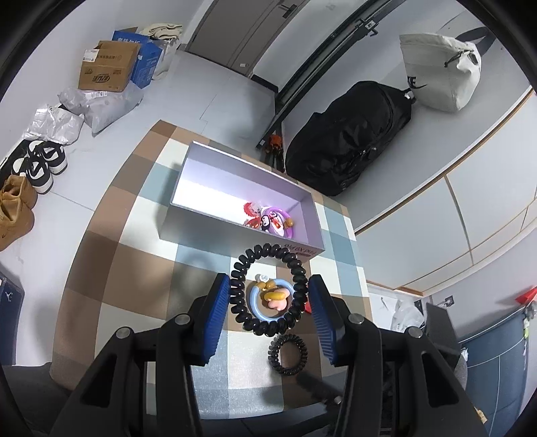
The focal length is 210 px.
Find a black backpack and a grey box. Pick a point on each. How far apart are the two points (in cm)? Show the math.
Black backpack: at (342, 140), depth ≈ 49.2 cm
Grey box: at (205, 214), depth ≈ 17.0 cm
Difference in the image plane ≈ 33.7 cm
Depth difference = 49.2 - 17.0 = 32.2 cm
Straight-line distance = √(difference in the image plane² + depth difference²) = √(33.7² + 32.2²) = 46.6 cm
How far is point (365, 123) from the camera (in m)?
0.437
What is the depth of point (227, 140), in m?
1.073
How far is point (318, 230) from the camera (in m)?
0.260
